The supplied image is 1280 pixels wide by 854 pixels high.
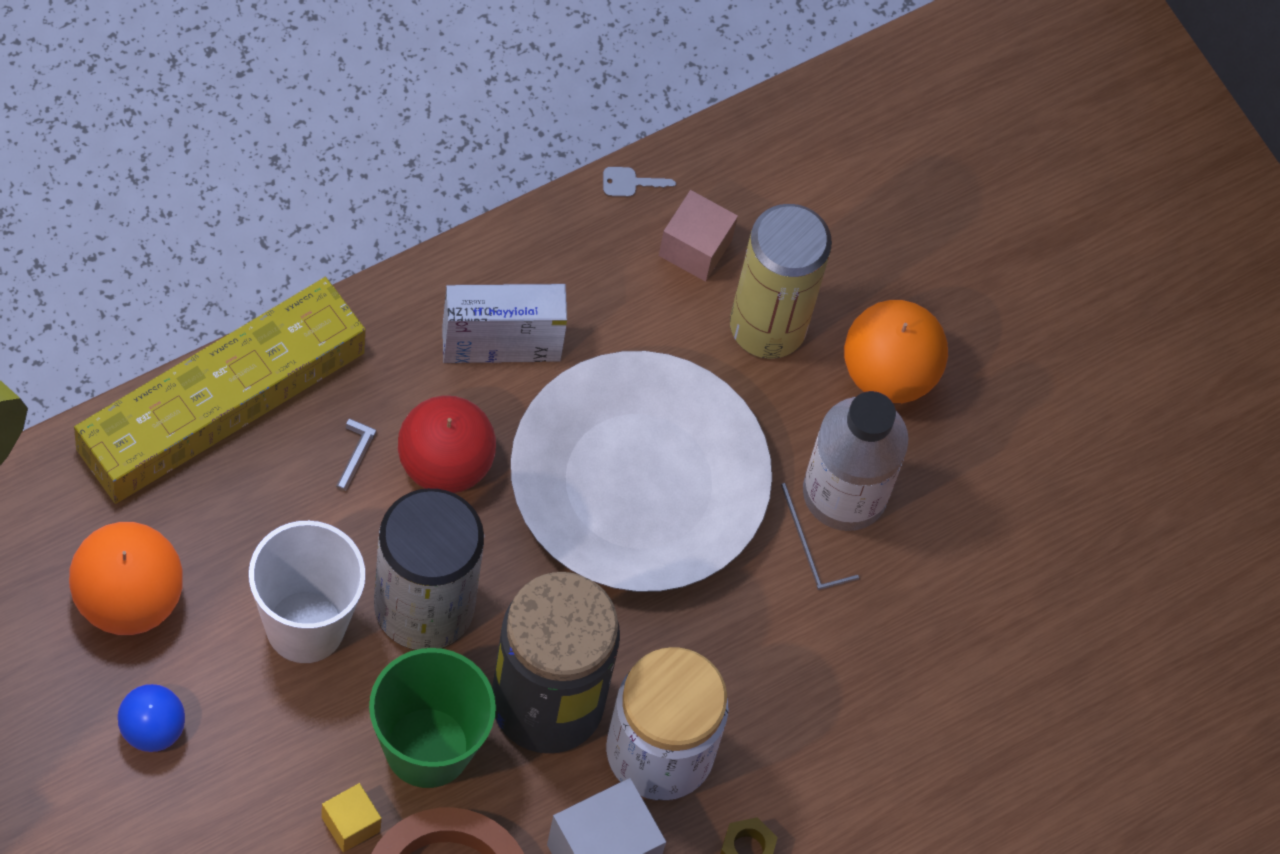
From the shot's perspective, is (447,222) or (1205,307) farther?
(447,222)

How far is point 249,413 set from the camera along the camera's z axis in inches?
104.73

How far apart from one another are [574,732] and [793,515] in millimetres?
228

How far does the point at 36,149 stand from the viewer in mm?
3482

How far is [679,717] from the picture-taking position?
2504mm

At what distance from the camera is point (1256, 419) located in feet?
9.00

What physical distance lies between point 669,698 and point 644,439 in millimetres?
244

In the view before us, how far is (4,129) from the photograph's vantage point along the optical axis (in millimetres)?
3487

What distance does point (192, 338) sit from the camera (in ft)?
11.23

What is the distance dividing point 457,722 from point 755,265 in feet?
1.16

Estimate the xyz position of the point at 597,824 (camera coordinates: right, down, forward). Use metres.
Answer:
(-0.027, 0.249, 2.520)

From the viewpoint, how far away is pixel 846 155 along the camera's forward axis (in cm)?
279.8

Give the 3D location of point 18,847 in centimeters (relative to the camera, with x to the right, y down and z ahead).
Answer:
(-39.2, 26.5, 254.2)

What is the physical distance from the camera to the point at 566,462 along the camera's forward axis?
2679 millimetres

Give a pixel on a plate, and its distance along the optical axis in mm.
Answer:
[641,471], 2682 mm

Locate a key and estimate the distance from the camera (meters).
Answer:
(628, 182), 2.771 meters

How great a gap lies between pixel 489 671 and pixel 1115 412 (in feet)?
1.53

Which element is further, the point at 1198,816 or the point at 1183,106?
the point at 1183,106

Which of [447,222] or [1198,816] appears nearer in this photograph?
[1198,816]
